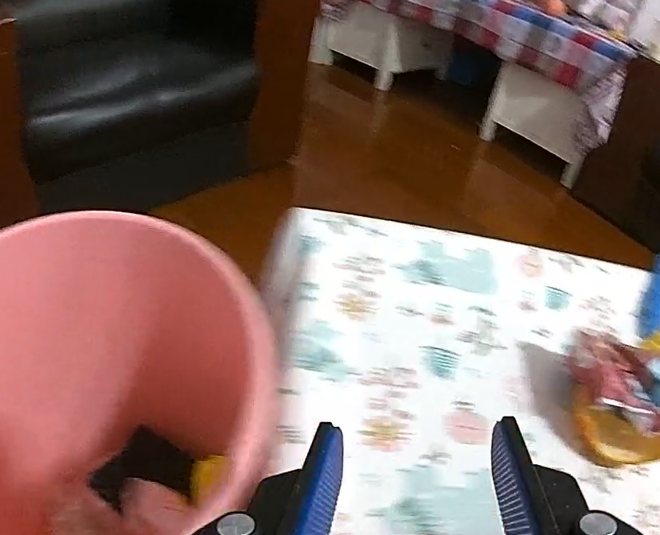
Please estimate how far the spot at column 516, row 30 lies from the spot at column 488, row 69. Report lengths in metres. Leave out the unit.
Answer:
0.65
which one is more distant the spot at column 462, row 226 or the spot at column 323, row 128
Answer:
spot at column 323, row 128
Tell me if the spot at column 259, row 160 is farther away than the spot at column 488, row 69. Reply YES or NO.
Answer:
NO.
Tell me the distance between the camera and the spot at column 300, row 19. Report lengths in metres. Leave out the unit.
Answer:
1.07
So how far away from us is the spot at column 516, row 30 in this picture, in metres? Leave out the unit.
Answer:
1.40
